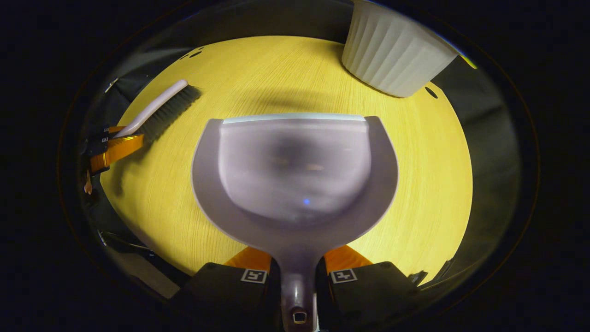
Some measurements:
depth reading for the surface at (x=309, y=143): 18 centimeters
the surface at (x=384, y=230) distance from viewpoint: 18 centimeters
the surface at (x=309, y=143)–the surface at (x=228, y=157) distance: 10 centimeters
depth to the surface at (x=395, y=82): 18 centimeters
